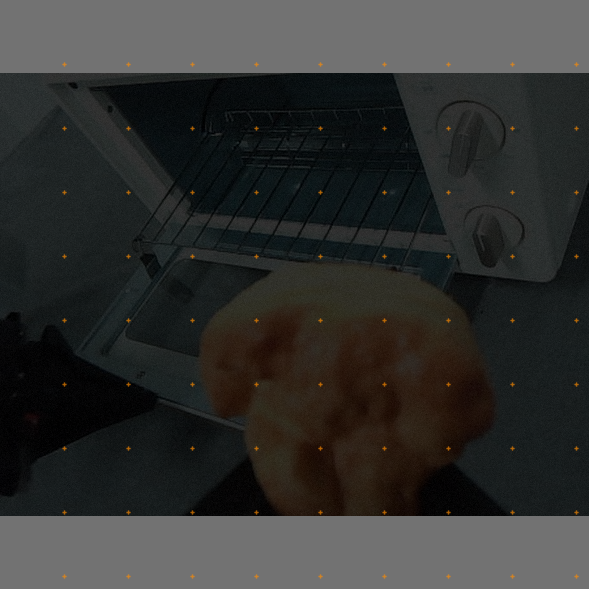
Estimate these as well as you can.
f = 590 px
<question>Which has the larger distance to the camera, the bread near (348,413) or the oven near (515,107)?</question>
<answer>The oven.</answer>
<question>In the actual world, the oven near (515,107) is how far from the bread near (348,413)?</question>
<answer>0.24 meters.</answer>
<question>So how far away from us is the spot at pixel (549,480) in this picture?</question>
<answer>0.33 meters.</answer>
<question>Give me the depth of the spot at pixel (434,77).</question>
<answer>0.29 meters.</answer>
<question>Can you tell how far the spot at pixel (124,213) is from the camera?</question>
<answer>0.70 meters.</answer>
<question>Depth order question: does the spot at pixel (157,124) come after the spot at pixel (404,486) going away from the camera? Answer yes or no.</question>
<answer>Yes.</answer>
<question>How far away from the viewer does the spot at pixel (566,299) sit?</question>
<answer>0.39 meters.</answer>
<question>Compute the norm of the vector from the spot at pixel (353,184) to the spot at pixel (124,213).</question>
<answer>0.30 meters.</answer>
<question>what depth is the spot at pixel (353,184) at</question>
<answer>0.52 meters.</answer>
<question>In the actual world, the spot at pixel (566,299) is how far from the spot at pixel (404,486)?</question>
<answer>0.35 meters.</answer>
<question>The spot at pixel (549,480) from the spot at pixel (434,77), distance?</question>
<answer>0.23 meters.</answer>
